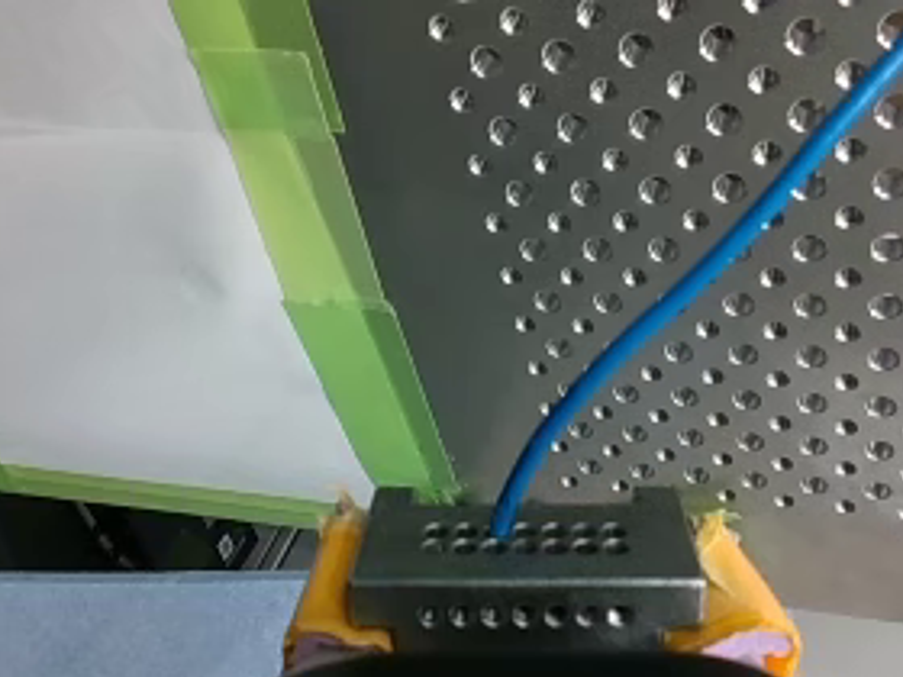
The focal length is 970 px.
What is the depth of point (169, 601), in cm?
47.8
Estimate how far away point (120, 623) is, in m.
0.493
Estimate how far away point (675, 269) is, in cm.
28.6
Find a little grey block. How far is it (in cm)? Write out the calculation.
Location: (530, 598)
Edge pixels: (356, 569), (698, 569)
Size in pixels = 698 - 356 = 342 px
True size: about 3.9 cm
Distance from the camera = focal length * true size / size in pixels = 970 * 3.9 / 342 = 11.1 cm
